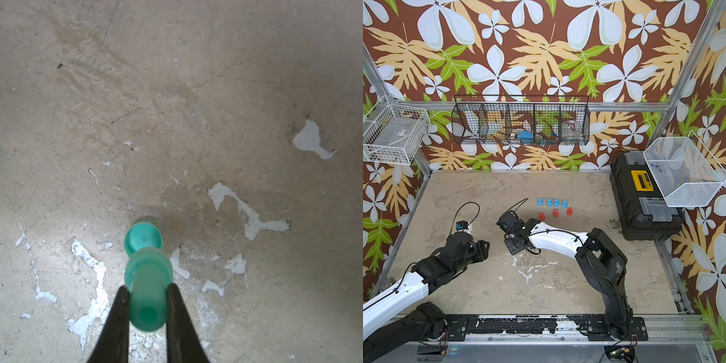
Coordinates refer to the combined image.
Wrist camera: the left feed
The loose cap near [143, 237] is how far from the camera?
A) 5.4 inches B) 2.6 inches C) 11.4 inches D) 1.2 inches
A) 5.4 inches
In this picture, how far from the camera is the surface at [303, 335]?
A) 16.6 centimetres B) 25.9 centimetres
A) 16.6 centimetres
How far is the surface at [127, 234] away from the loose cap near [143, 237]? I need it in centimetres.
1.1 centimetres
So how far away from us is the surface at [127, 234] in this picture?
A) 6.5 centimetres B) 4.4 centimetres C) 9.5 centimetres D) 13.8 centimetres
D) 13.8 centimetres
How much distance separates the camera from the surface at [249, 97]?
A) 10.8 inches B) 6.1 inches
B) 6.1 inches
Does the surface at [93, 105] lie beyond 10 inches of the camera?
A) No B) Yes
A) No
